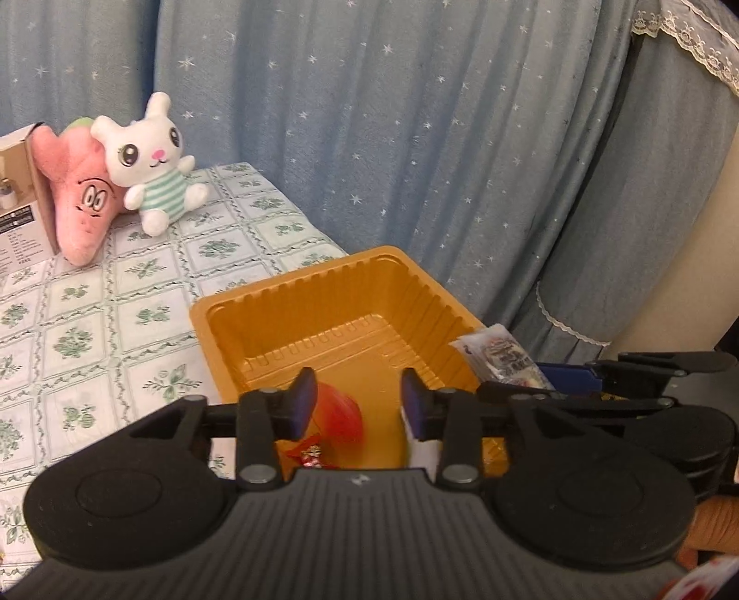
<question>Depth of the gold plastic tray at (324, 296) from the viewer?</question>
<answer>32.4 centimetres</answer>
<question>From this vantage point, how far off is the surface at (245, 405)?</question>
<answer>8.8 centimetres</answer>
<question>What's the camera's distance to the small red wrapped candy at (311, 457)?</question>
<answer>22.3 centimetres</answer>
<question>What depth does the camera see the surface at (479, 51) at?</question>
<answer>66.0 centimetres</answer>
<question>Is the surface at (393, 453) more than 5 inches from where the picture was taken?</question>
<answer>yes</answer>
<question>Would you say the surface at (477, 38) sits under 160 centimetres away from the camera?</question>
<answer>yes</answer>
